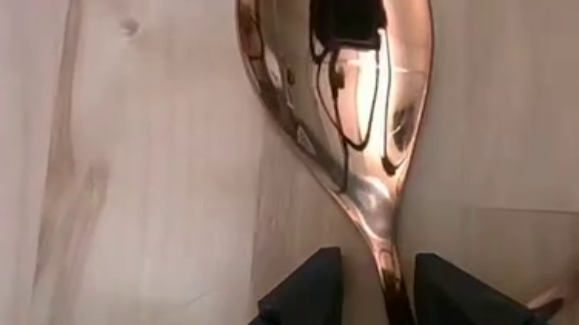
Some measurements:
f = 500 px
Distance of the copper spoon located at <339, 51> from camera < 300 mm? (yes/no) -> Yes
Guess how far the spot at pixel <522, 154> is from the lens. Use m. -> 0.113
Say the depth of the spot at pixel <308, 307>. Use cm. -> 7.7
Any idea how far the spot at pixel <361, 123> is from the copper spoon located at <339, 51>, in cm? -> 1.6
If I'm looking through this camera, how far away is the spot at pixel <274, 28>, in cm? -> 10.6
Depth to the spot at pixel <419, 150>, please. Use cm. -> 11.4
